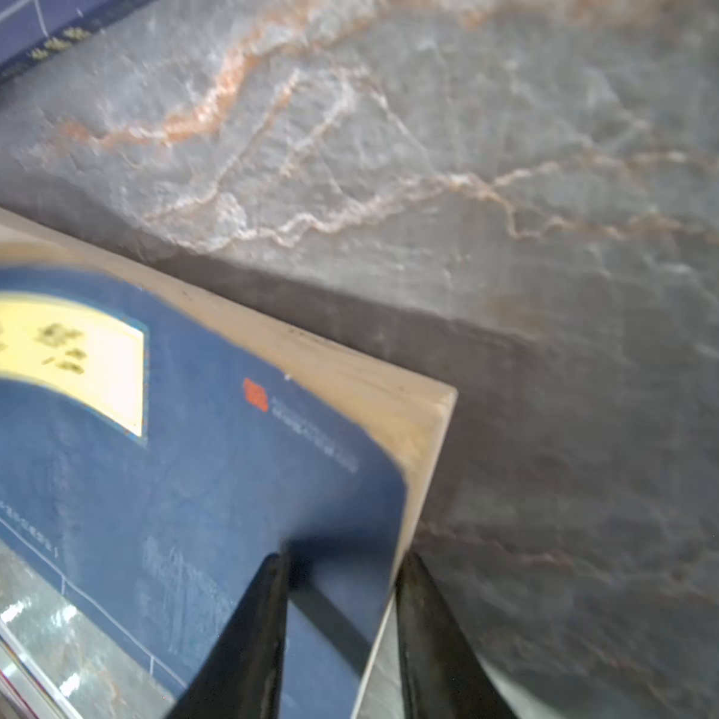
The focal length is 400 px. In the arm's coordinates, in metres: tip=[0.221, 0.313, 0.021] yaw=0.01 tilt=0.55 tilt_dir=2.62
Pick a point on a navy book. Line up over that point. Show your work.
Navy book: pixel (163, 498)
Spot straight below the gripper: (334, 576)
Offset right in the image ≈ -0.051 m
Offset up in the image ≈ 0.007 m
Image right, in the arm's axes = (cos(yaw), sin(yaw)) = (cos(0.01), sin(0.01)) = (1.000, 0.010)
Image up, in the arm's axes = (-sin(yaw), cos(yaw)) = (-0.010, 1.000)
Move = offset right * image right + offset up * image up = -0.051 * (1.000, 0.010) + 0.007 * (-0.010, 1.000) = (-0.051, 0.006) m
New position = tip + move = (0.221, 0.313) + (-0.051, 0.006) = (0.170, 0.319) m
Length of the move = sqrt((-0.051)^2 + 0.006^2) = 0.051 m
Lined up already (within 0.02 m)? 0.051 >= 0.02, so no
